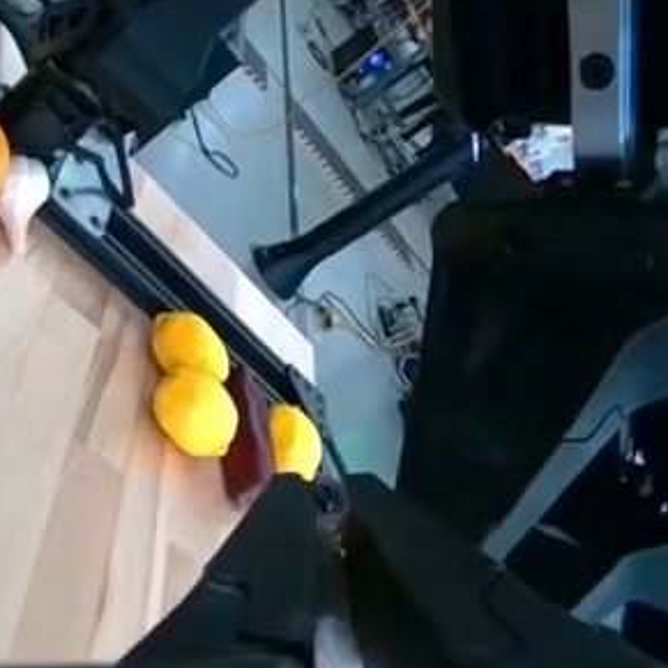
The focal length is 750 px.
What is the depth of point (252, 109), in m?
4.084
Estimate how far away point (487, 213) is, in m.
0.156
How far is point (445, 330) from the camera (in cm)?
15.9
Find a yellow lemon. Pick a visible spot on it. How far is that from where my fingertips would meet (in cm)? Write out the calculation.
Where the fingertips would meet: pixel (317, 515), depth ≈ 10.9 cm
Yellow lemon: pixel (185, 342), depth ≈ 57.4 cm
Ahead = object depth - fingertip depth = 57.4 - 10.9 = 46.5 cm
Right of the fingertips ≈ -5.6 cm
Down from the fingertips ≈ -5.4 cm
Straight-line distance = √(ahead² + right² + down²) = √(46.5² + (-5.6)² + (-5.4)²) = 47.1 cm
